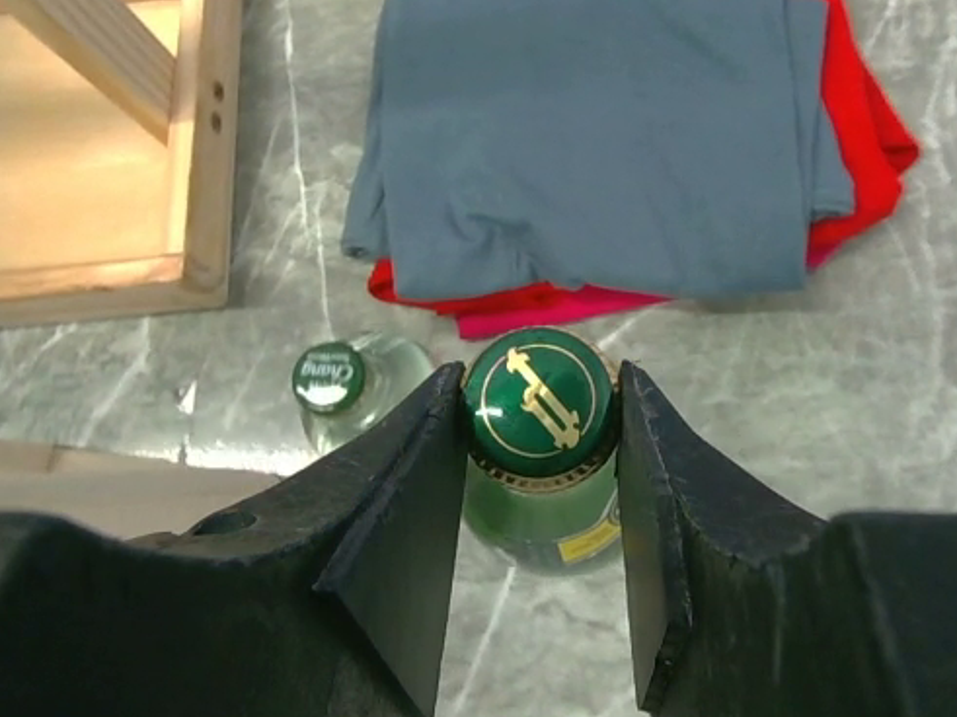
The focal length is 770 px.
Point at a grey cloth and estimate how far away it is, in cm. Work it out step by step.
Position in the image: (599, 113)
Opposite edges: (367, 145), (817, 94)
Apparent size = √((817 - 367)² + (145 - 94)²) = 453 px
Real size ≈ 26.3 cm
Depth = focal length · real size / apparent size = 770 · 26.3 / 453 = 44.7 cm
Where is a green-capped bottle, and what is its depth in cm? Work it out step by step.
Position in the image: (538, 390)
Opposite edges: (472, 450), (612, 450)
Apparent size = 612 - 472 = 140 px
Real size ≈ 2.4 cm
Depth = focal length · real size / apparent size = 770 · 2.4 / 140 = 13.2 cm
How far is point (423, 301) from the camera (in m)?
0.414
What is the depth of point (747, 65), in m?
0.440
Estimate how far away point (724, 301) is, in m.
0.452
